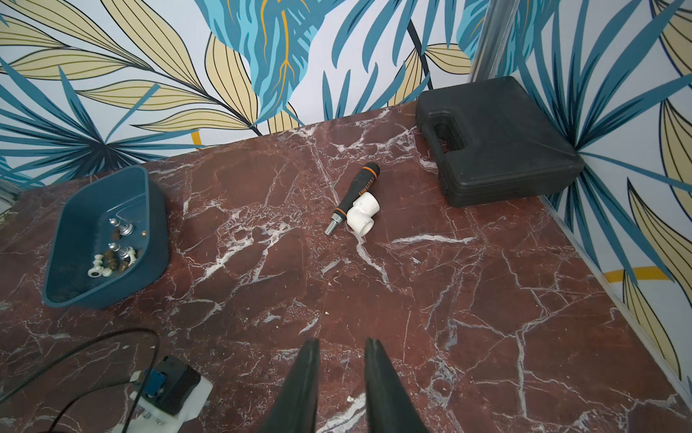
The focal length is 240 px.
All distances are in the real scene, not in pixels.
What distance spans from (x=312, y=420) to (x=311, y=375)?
0.018 meters

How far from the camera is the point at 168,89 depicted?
50.5 centimetres

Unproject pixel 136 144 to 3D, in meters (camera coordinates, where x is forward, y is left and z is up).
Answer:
(0.588, 0.491, 0.155)

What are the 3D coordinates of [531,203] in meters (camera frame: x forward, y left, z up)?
(0.399, -0.316, 0.015)

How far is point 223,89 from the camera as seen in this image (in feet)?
1.711

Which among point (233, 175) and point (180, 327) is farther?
point (233, 175)

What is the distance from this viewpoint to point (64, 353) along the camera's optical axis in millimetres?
383

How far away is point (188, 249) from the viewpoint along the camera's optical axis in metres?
0.451

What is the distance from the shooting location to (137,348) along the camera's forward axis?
0.371 meters

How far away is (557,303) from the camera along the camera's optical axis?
322 mm

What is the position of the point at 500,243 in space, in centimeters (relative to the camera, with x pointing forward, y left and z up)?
(37.4, -24.8, -4.4)

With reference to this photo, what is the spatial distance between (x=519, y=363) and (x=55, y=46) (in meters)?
0.855

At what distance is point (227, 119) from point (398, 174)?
41.4 centimetres

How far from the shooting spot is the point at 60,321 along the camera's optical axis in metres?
0.413

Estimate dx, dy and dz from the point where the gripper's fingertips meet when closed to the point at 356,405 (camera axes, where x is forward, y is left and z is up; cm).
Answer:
(20.2, -2.0, -16.9)

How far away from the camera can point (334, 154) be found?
0.523m

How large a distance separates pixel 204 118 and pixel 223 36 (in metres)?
0.179

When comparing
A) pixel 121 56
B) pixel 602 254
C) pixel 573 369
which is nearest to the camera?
pixel 573 369

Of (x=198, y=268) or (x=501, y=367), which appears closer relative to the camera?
(x=501, y=367)

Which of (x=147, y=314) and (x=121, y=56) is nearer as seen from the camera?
(x=147, y=314)

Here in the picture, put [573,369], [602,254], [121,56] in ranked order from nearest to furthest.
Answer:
[573,369]
[602,254]
[121,56]

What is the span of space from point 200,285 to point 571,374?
525 mm

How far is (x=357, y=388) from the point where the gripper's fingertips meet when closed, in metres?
0.263

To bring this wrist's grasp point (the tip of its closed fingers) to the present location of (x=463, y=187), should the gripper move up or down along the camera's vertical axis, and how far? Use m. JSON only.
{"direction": "up", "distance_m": 0.087}

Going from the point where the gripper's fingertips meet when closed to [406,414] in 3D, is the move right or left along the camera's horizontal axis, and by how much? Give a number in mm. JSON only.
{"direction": "right", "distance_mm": 16}

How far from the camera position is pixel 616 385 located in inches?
10.76

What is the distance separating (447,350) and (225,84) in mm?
600
